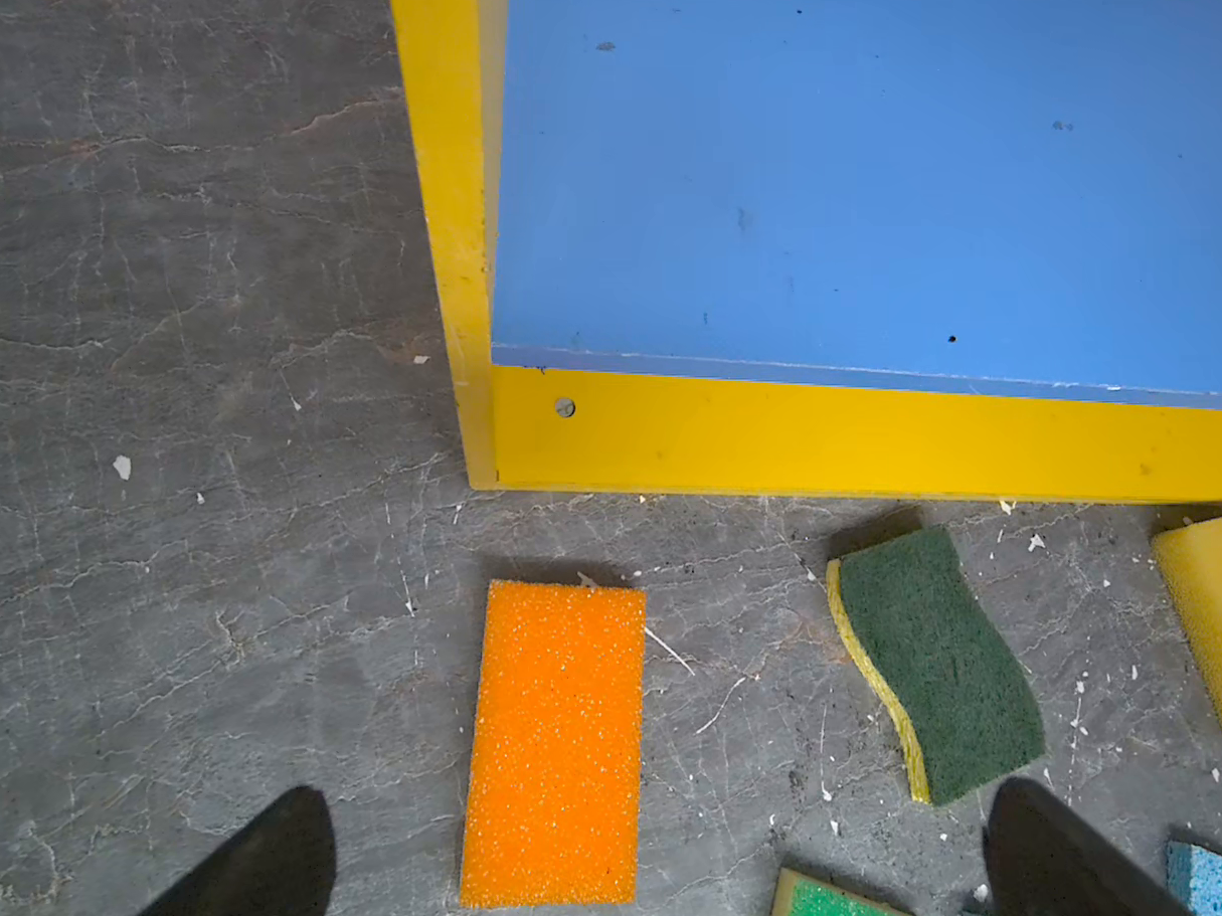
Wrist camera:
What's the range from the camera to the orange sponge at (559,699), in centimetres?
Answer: 28.1 cm
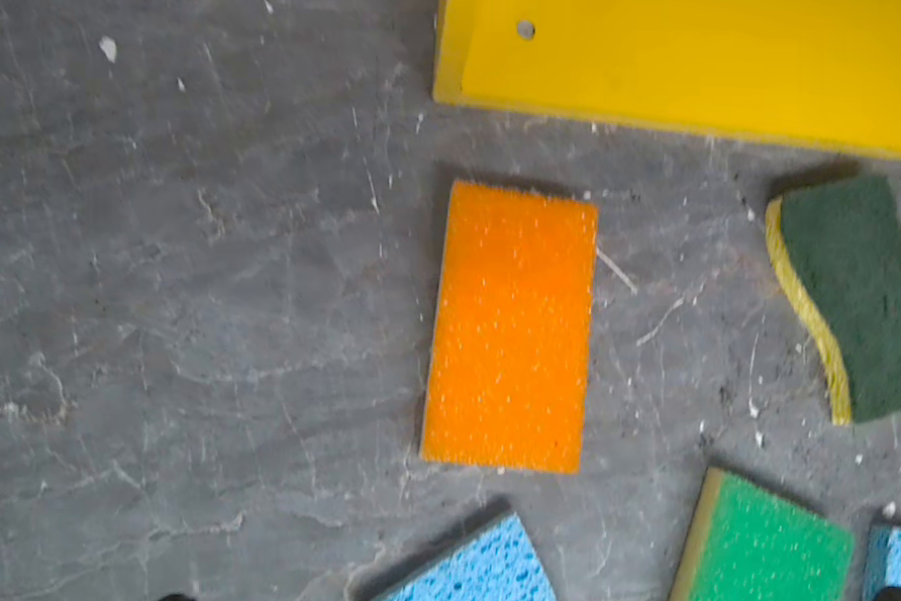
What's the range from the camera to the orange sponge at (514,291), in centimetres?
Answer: 30.1 cm
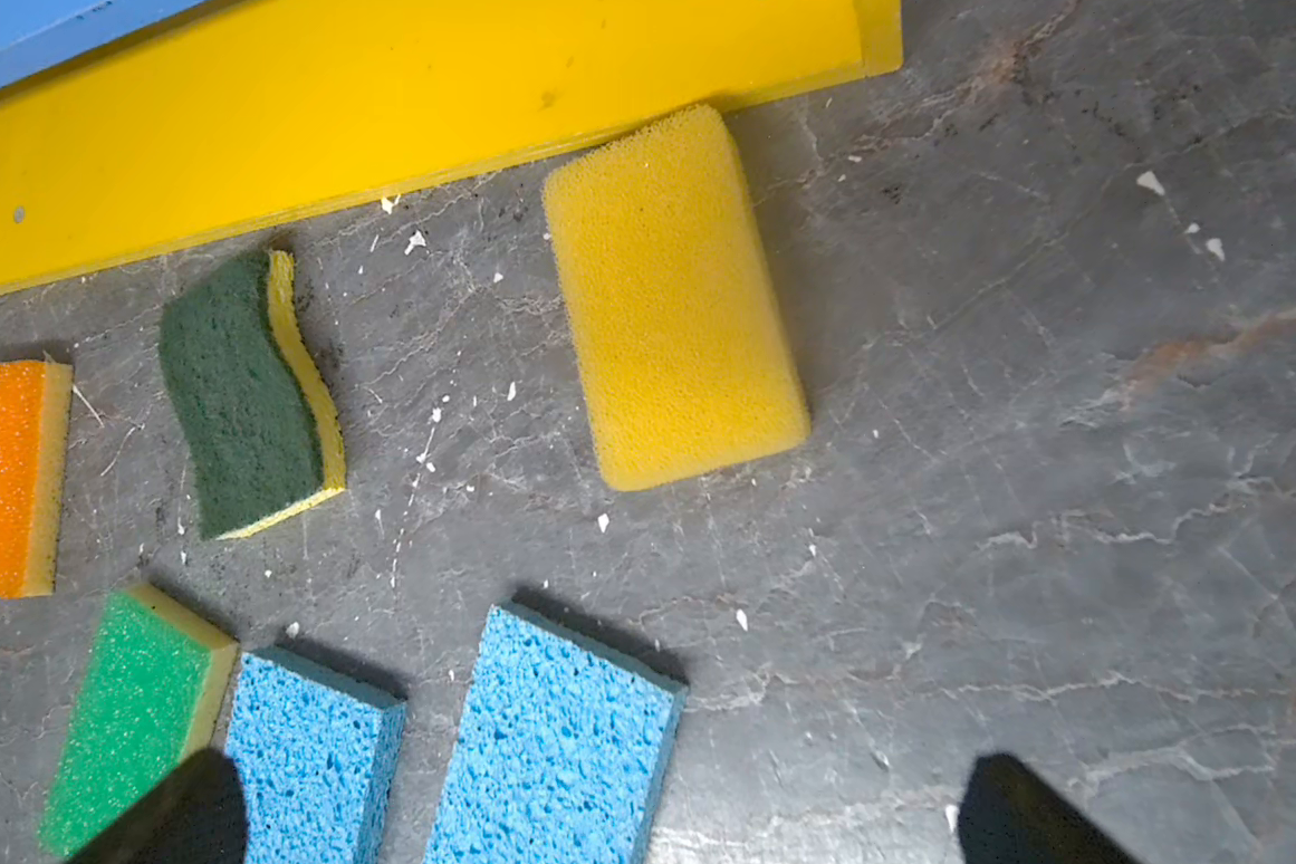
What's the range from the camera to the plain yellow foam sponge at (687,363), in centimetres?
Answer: 25.0 cm
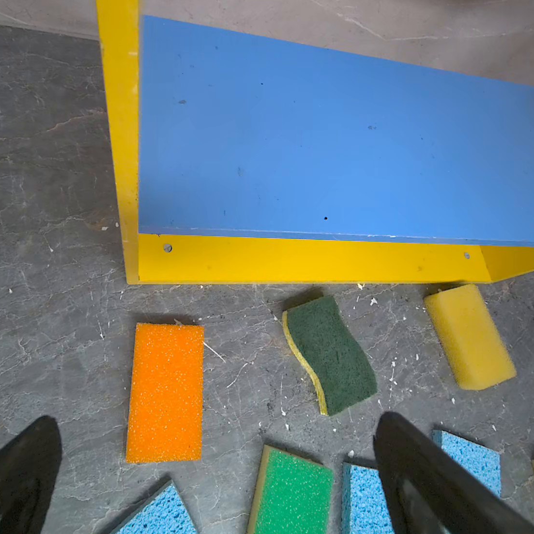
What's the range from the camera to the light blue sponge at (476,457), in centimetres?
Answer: 36.4 cm
